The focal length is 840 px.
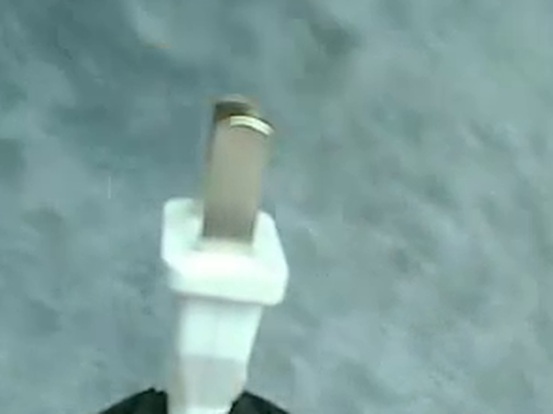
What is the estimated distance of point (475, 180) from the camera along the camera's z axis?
0.534 feet

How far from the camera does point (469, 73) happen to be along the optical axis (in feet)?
0.52

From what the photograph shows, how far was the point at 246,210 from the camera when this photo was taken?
102mm

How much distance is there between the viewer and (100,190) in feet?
0.52

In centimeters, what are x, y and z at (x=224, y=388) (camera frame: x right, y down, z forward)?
(-0.7, 2.5, 11.7)

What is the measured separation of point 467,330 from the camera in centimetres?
17.0

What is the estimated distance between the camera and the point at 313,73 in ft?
0.51

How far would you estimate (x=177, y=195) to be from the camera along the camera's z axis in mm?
160

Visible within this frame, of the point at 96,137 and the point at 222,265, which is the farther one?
the point at 96,137

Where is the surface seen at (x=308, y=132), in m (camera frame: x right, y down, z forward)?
(0.006, -0.014, 0.159)

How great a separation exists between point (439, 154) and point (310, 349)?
0.05 meters

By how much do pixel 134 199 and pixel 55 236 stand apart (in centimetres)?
1.7

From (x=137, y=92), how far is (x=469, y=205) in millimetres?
66

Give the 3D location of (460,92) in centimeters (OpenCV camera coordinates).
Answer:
(3.4, -2.1, 15.9)

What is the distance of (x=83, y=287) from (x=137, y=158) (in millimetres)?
27

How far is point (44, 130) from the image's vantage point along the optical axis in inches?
6.10

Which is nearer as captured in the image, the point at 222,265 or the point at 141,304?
the point at 222,265

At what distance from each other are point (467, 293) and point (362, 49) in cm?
5.2

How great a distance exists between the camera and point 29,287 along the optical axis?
16.1cm

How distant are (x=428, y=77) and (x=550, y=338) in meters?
0.06
